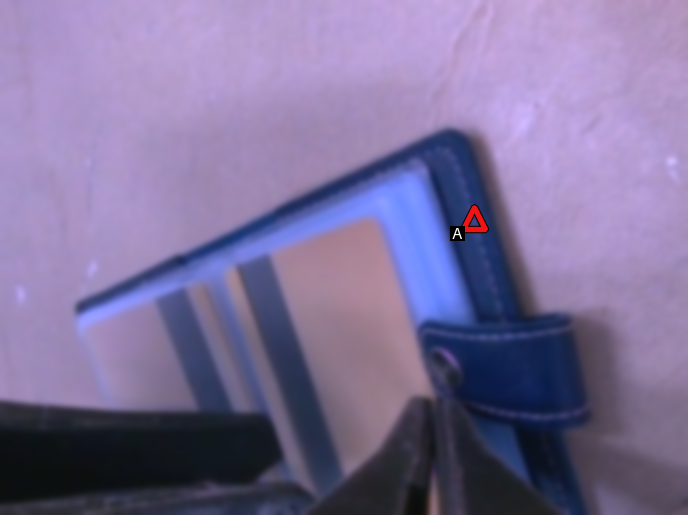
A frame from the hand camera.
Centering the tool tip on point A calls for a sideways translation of 0.8 centimetres right.
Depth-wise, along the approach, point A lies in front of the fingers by 2.5 centimetres.
